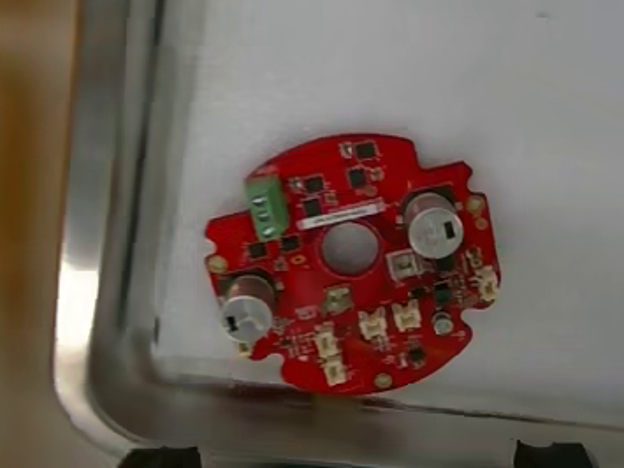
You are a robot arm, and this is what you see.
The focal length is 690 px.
Question: Judging by the image, how wide do you think the circuit board is?
(1) 60 mm
(2) 91 mm
(3) 138 mm
(4) 209 mm
Answer: (2)

Question: Can you tell how far the circuit board is from the camera?
(1) 1028 mm
(2) 480 mm
(3) 224 mm
(4) 105 mm
Answer: (3)

